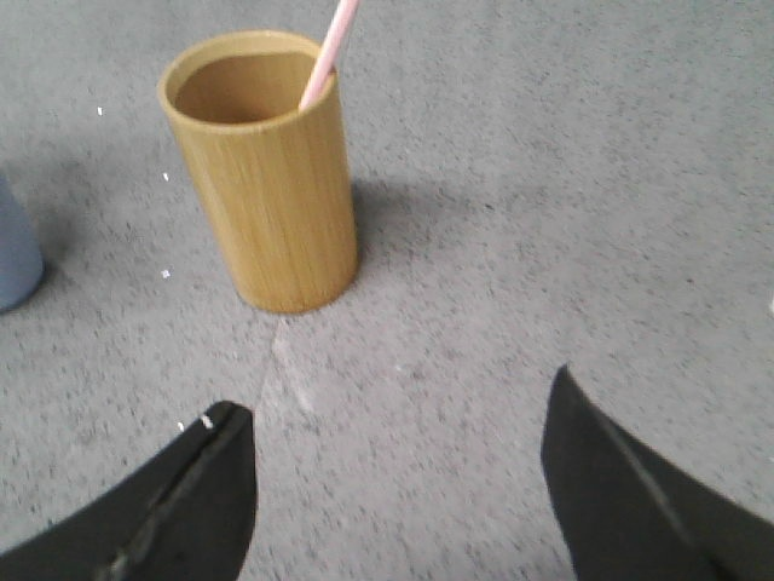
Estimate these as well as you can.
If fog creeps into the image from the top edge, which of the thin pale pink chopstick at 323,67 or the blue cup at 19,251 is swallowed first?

the thin pale pink chopstick

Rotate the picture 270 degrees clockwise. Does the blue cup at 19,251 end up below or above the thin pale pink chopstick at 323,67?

below

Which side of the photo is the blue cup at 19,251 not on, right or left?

right

